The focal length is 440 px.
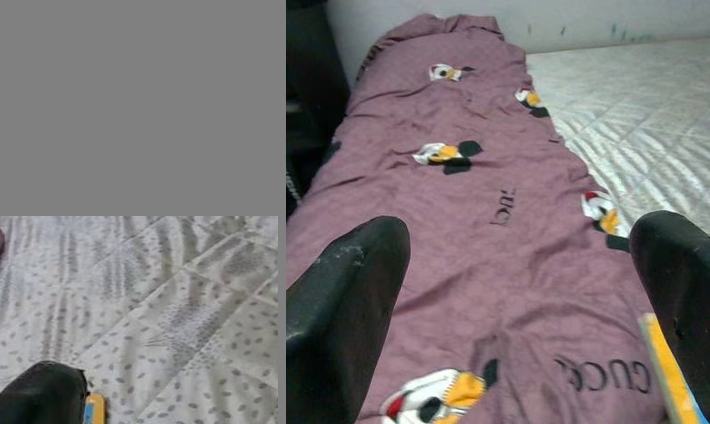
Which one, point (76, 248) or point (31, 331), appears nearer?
point (31, 331)

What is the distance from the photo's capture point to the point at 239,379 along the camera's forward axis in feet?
1.31

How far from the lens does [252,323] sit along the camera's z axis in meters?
0.45

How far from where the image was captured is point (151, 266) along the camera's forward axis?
54.0 cm

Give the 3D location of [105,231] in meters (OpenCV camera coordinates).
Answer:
(-0.043, -0.117, 0.605)

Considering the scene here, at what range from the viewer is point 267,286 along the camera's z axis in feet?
1.60

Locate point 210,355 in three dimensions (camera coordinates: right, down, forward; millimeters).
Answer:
(70, 36, 426)

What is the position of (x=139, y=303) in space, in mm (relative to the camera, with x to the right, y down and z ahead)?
(1, -18, 493)

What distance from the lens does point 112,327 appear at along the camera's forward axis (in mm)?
471

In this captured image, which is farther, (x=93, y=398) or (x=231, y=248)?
(x=231, y=248)

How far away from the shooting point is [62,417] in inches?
3.48

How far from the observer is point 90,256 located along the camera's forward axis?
0.57 meters

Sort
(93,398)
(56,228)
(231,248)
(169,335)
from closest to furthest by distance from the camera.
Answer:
1. (93,398)
2. (169,335)
3. (231,248)
4. (56,228)

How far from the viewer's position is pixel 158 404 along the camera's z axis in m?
0.39

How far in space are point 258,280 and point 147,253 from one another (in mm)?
145

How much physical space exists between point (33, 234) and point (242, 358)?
0.35 meters

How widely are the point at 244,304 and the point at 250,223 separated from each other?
0.531 ft

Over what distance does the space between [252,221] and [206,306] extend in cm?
18.1

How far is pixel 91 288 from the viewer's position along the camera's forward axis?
52.3 cm

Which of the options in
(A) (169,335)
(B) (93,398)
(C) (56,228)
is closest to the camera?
(B) (93,398)

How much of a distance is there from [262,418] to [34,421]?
0.33 metres

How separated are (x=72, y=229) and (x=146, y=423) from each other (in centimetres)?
33.1
